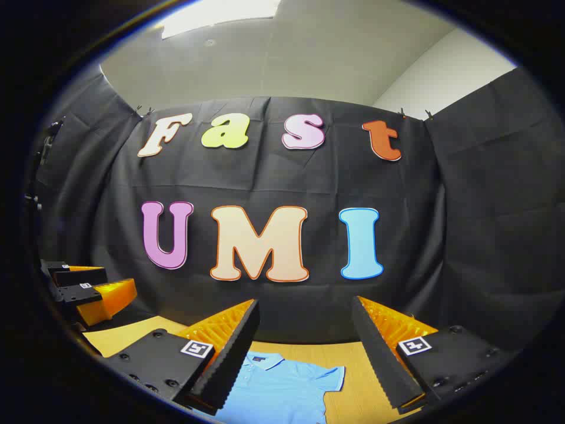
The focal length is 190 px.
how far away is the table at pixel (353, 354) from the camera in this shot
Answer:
458 mm from the camera.
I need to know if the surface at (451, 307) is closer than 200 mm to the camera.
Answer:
nope
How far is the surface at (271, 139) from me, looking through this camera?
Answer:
Maybe 795 mm.
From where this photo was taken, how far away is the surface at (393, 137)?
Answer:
Estimated at 806 mm.
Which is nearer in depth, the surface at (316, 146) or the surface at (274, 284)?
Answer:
The surface at (274, 284), by the look of it.
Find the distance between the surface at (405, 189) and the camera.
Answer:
Approximately 700 mm.
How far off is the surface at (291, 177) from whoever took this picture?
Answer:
Its depth is about 736 mm.
